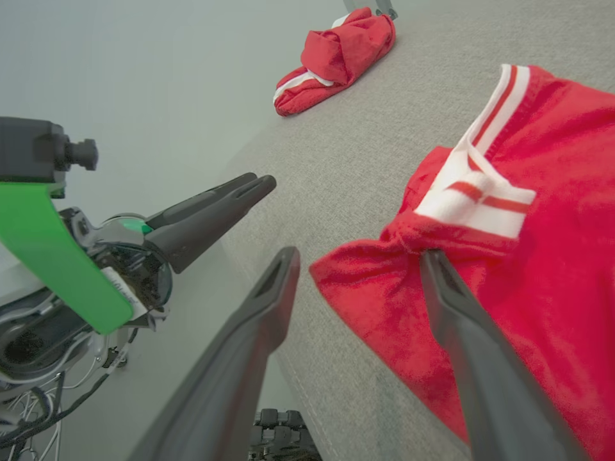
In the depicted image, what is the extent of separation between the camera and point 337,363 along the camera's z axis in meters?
0.182

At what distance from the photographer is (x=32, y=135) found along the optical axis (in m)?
0.141

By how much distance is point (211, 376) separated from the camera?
67 millimetres

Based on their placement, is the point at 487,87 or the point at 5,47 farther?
the point at 5,47

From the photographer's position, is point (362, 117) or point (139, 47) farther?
point (139, 47)

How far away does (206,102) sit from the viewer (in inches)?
35.25

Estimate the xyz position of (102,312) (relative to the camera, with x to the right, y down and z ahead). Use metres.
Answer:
(-0.102, 0.041, 0.171)

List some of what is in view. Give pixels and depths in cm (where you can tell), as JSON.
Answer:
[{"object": "red cloth", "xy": [611, 255], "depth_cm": 9.6}, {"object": "wrists", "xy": [472, 205]}]

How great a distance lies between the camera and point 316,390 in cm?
18.4

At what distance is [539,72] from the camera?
149 mm

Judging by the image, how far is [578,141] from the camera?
128 millimetres

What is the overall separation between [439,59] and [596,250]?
265mm

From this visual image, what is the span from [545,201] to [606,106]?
0.185 feet

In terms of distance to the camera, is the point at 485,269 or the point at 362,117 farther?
the point at 362,117

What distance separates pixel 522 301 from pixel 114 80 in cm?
94.6

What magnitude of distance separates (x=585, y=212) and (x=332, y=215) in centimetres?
16.8

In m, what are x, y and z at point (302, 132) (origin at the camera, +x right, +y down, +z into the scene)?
(-0.005, -0.116, 0.379)

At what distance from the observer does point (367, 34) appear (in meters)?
0.363
